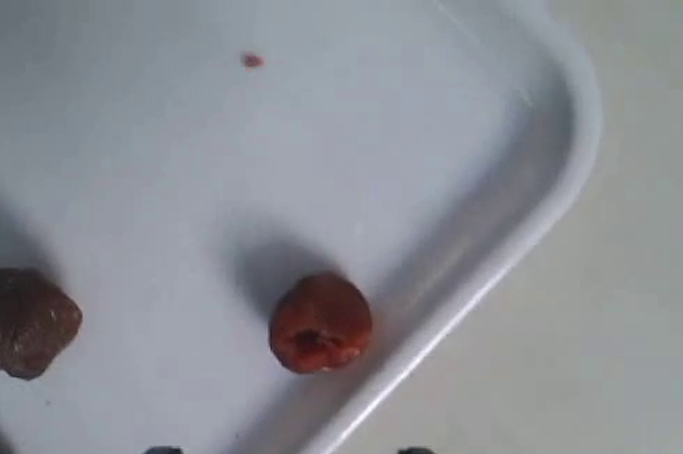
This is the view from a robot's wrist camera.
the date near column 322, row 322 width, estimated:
1.1 inches
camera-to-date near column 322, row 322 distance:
6.5 inches
